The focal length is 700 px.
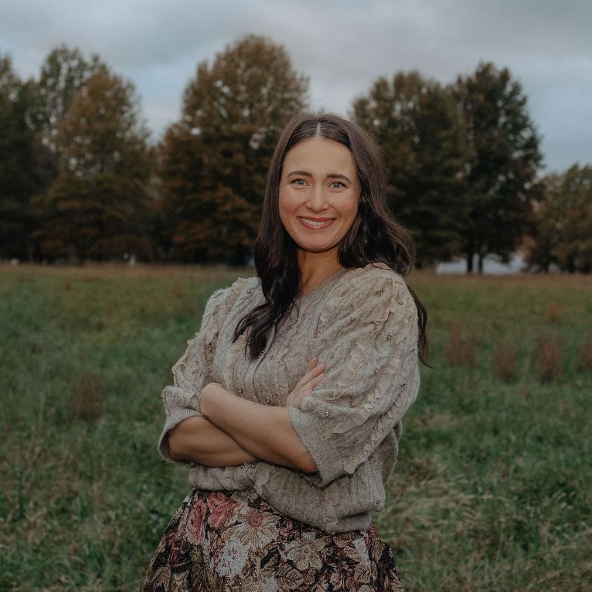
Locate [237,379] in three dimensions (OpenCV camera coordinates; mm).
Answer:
(-177, 252, 2125)

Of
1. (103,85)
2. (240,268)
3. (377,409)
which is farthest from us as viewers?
(103,85)

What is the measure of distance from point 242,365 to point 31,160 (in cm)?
4781

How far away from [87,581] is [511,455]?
3.23 metres

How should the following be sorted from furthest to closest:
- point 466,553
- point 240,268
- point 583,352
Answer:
1. point 240,268
2. point 583,352
3. point 466,553

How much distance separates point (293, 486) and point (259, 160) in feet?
116

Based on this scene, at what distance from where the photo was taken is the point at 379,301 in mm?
1983

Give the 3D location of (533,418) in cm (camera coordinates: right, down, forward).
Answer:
(216, 112, 639)

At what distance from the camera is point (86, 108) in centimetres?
3891

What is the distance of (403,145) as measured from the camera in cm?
3759

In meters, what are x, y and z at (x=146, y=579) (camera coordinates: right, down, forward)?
(-0.47, 0.90, 2.22)

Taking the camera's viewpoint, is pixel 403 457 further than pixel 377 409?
Yes

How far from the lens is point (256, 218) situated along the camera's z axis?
3716 cm

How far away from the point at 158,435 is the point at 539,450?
305 cm

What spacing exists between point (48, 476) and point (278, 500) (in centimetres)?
331

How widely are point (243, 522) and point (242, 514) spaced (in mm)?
24

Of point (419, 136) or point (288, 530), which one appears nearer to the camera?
point (288, 530)

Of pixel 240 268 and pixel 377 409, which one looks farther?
pixel 240 268

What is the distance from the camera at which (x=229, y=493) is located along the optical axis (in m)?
2.09

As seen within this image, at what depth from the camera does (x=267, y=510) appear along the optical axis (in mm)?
2008

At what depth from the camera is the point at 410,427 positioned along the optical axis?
20.3 ft

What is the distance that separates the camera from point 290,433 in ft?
6.16

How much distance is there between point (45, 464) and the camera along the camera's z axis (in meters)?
4.91
